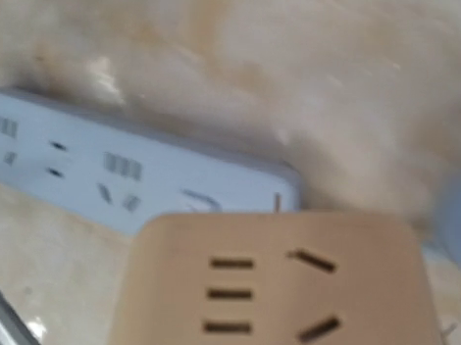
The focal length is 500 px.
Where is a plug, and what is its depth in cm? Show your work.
Pixel: (303, 288)
Edges: (123, 288), (429, 288)
Apparent span = 429 - 123 = 306 px
Real span ~ 5.3 cm
Depth = focal length * real span / apparent span = 500 * 5.3 / 306 = 8.7 cm
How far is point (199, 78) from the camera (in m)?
0.223
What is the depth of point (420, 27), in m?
0.194
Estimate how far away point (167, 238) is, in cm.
8.9
